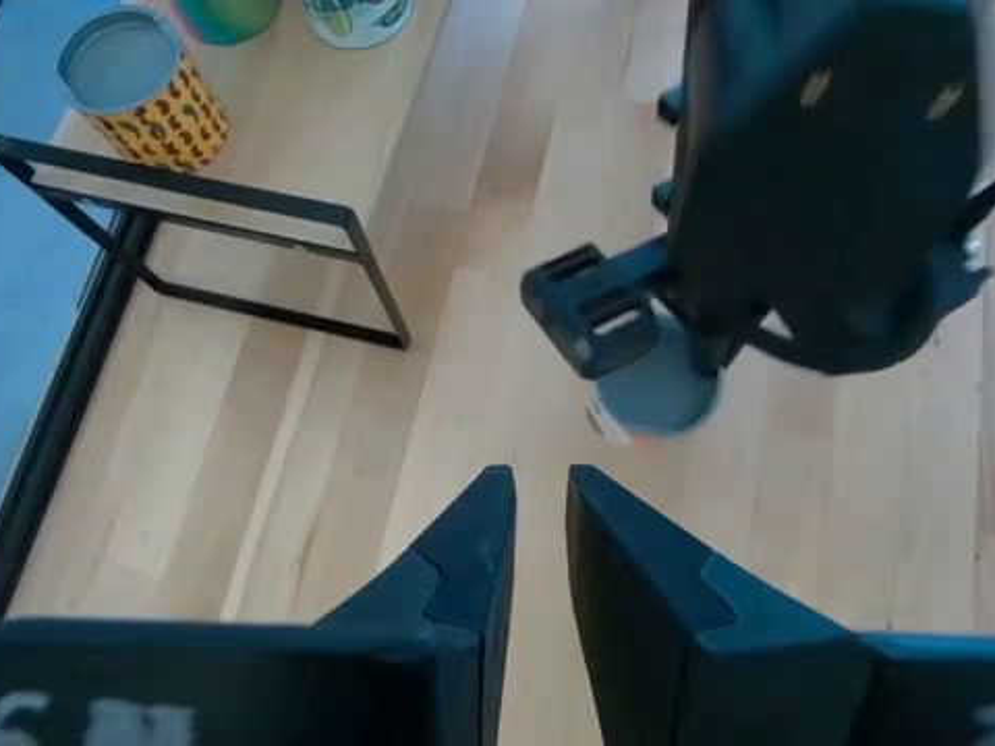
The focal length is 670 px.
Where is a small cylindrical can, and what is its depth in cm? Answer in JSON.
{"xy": [133, 83], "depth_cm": 32.3}
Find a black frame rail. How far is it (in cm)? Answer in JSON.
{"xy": [19, 154], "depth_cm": 34.4}
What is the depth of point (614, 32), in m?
0.556
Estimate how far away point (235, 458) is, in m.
0.475
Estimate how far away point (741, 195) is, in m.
0.176
